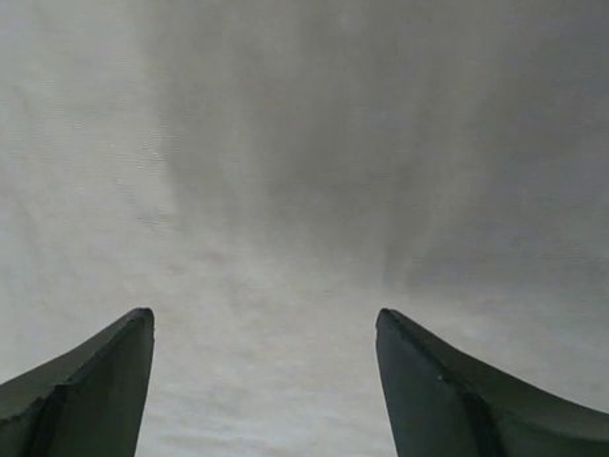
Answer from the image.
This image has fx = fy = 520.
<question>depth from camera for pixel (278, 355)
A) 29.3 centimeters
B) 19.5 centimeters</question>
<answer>B) 19.5 centimeters</answer>
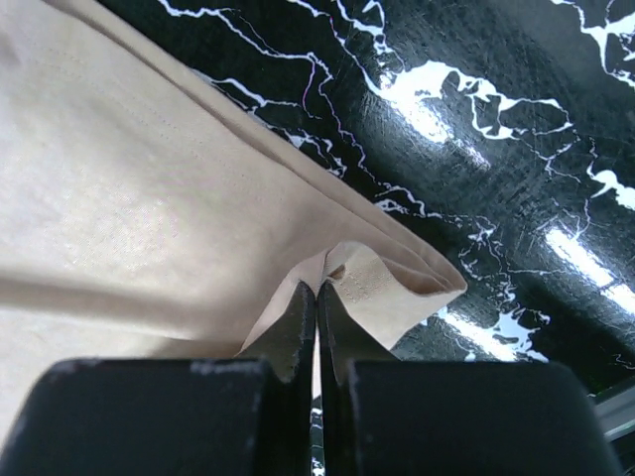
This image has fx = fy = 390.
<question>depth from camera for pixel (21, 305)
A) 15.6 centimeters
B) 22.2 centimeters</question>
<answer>B) 22.2 centimeters</answer>
